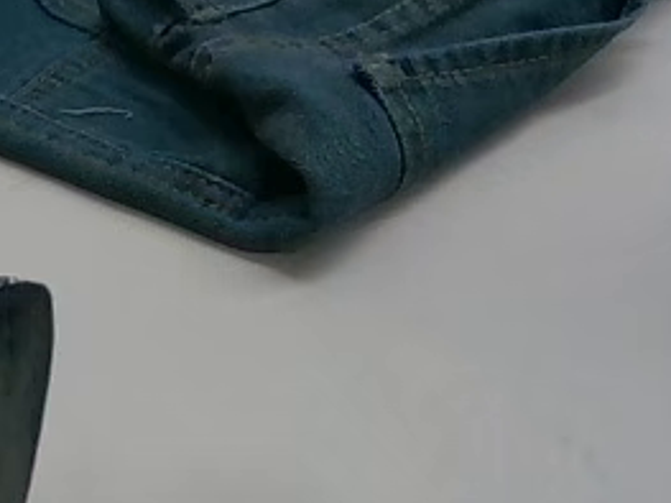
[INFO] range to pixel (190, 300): 236 mm
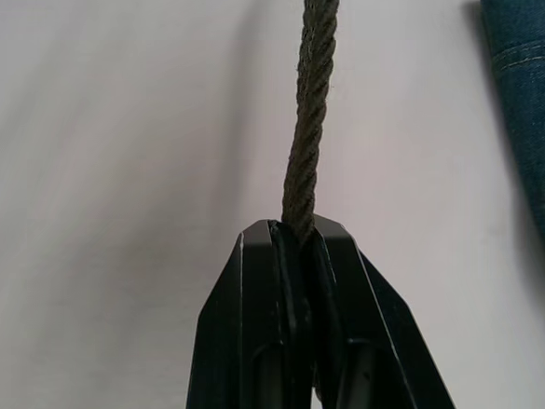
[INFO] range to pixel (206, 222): 163 mm
